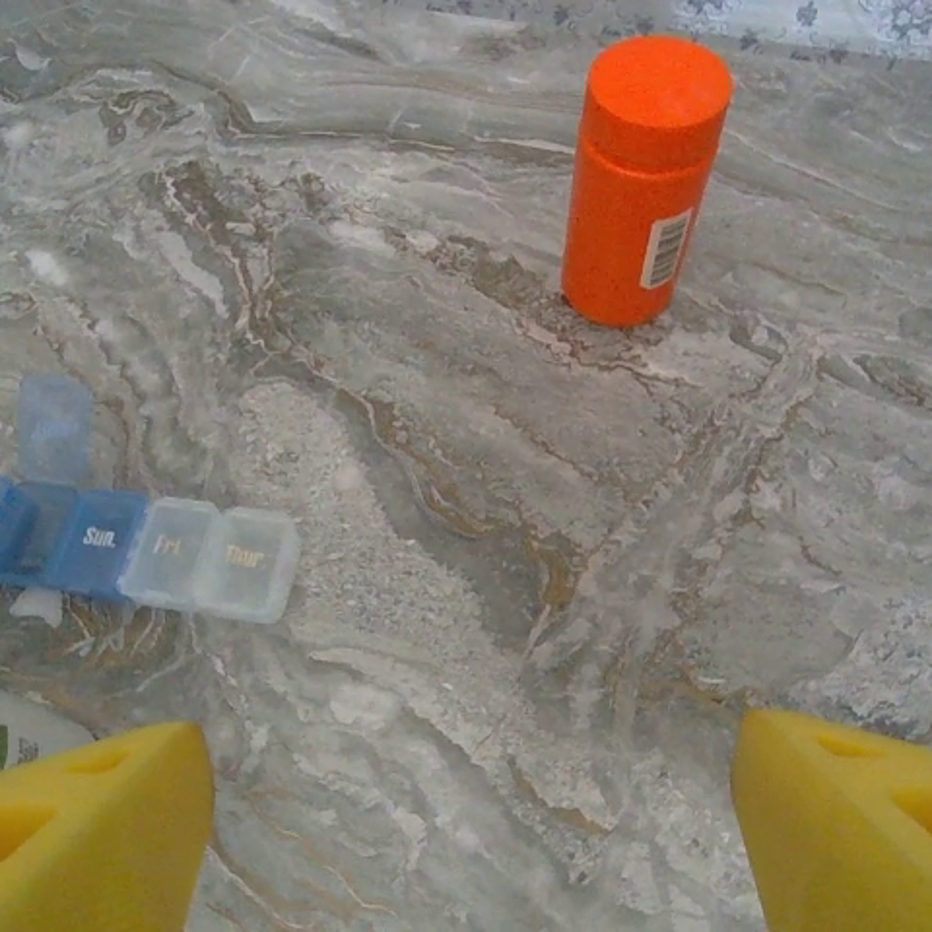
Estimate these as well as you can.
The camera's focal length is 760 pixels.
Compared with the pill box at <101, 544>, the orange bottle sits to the right in the photo.
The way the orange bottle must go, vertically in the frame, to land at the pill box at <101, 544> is down.
